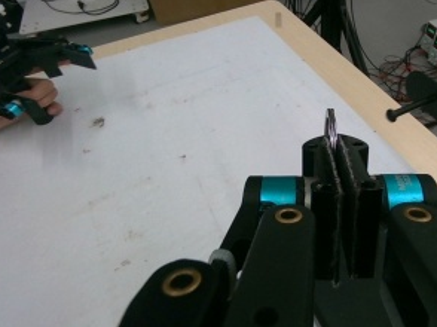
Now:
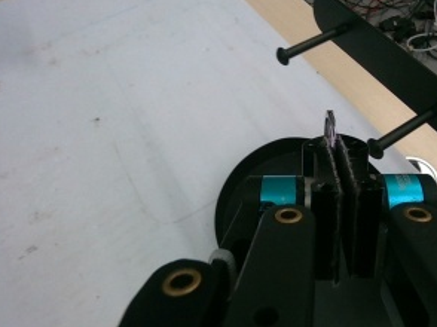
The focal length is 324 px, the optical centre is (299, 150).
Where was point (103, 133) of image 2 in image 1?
[188, 168]
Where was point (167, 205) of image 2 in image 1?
hidden
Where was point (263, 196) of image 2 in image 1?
on the gripper
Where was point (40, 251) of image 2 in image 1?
[133, 266]
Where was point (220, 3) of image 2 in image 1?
[289, 68]
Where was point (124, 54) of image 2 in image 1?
[207, 104]
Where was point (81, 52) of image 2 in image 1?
[171, 100]
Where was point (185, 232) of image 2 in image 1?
hidden
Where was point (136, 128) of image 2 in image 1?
[216, 166]
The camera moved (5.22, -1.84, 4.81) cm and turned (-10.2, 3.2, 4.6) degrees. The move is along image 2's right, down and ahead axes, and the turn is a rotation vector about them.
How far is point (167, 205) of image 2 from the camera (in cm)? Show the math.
Match in image 1: hidden, so can't triangulate
Estimated depth ≈ 31.4 cm
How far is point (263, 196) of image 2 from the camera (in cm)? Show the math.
Match in image 1: it moves with the camera, so can't triangulate
Estimated depth ≈ 8.7 cm
